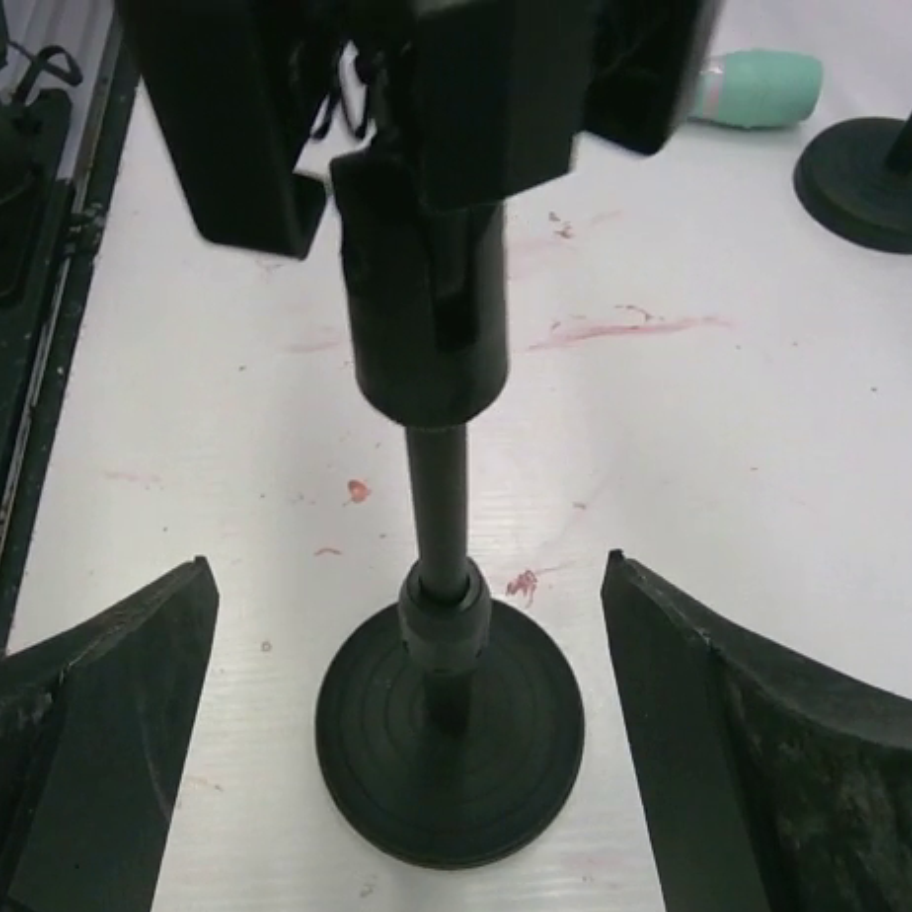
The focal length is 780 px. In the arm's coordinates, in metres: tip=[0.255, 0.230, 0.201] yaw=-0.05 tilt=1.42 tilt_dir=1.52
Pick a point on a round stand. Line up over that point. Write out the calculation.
Round stand: pixel (441, 800)
Where the gripper would land: (426, 769)
Error right in the picture ≈ 0.006 m
Error up in the picture ≈ -0.012 m
Picture right, in the arm's axes = (cos(yaw), sin(yaw)) = (cos(-0.05), sin(-0.05)) = (0.999, -0.050)
Picture up, in the arm's axes = (-sin(yaw), cos(yaw)) = (0.050, 0.999)
Move = error right × picture right + error up × picture up = 0.006 × (0.999, -0.050) + (-0.012) × (0.050, 0.999) = (0.005, -0.012) m
New position = tip + move = (0.255, 0.230) + (0.005, -0.012) = (0.260, 0.218) m
Distance to move = √(0.005² + (-0.012)²) = 0.013 m
Lined up to begin with (within 0.02 m)? 0.013 < 0.02, so yes
